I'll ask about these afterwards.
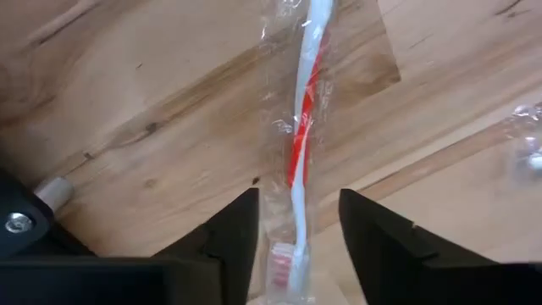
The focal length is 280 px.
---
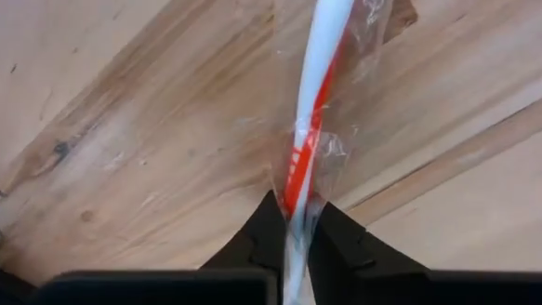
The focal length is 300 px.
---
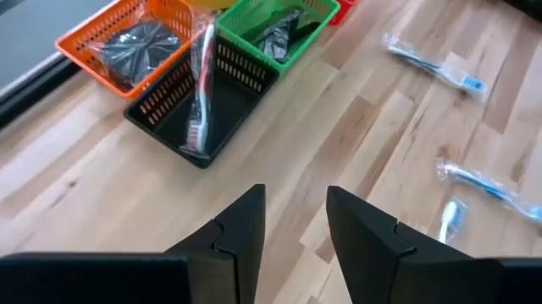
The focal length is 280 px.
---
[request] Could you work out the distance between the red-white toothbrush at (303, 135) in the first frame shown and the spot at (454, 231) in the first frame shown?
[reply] 118 mm
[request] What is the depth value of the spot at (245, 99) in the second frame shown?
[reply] 82 mm
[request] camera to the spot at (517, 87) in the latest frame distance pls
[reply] 462 mm
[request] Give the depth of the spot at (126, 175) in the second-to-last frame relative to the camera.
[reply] 97 mm
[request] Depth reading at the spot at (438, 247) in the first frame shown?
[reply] 61 mm
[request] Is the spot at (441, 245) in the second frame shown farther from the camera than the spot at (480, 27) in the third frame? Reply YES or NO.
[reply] NO
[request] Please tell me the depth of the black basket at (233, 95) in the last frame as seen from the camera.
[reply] 380 mm
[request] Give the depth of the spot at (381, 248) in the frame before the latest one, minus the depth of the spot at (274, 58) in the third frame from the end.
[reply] -48 mm
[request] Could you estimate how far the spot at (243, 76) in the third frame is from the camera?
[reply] 377 mm
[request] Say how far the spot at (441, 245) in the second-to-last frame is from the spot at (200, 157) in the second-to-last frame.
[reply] 96 mm
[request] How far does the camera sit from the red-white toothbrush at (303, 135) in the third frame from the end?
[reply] 128 mm
